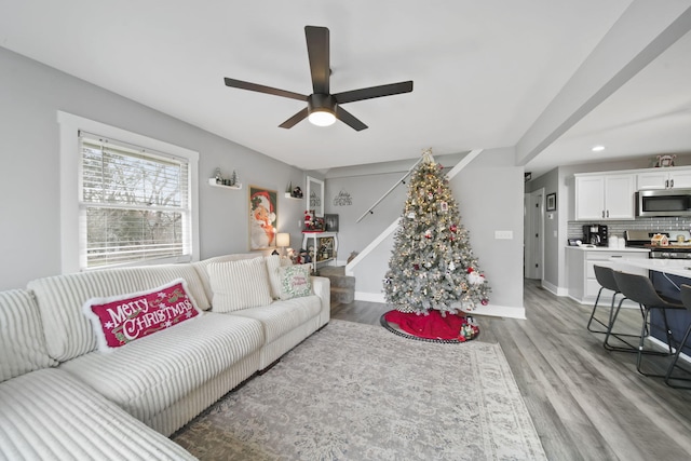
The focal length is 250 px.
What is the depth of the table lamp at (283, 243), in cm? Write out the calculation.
Edges: (282, 232), (282, 255)
True size ≈ 37.5 cm
Apparent size = 255 − 232 = 23 px
Depth = focal length × true size ÷ apparent size = 250 × 37.5 ÷ 23 = 407.6 cm
